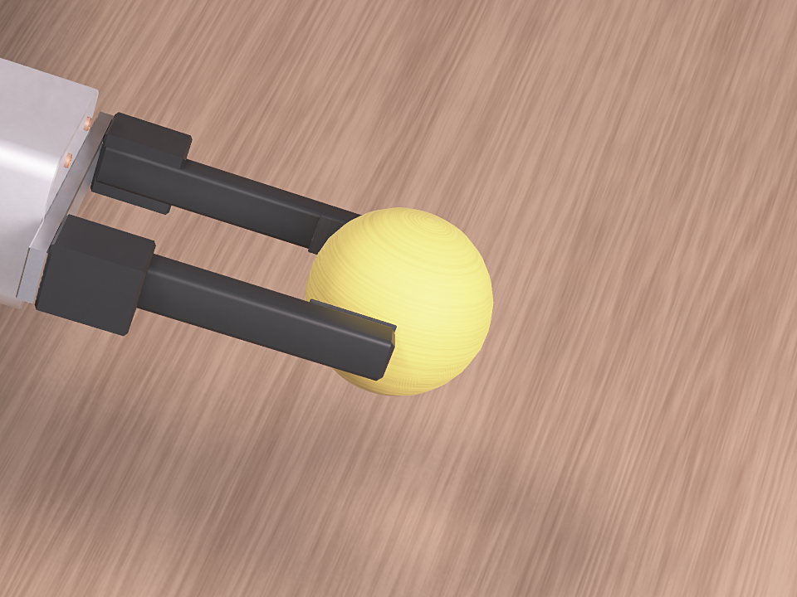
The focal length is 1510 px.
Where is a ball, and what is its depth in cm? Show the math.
Location: (408, 293)
Edge pixels: (366, 213), (437, 386)
Apparent size = √((437 − 366)² + (386 − 213)²) = 187 px
Real size ≈ 6.5 cm
Distance from the camera = focal length × real size ÷ apparent size = 1510 × 6.5 ÷ 187 = 52.5 cm
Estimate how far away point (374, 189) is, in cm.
89.8
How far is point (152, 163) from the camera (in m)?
0.550
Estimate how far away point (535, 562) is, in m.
0.783
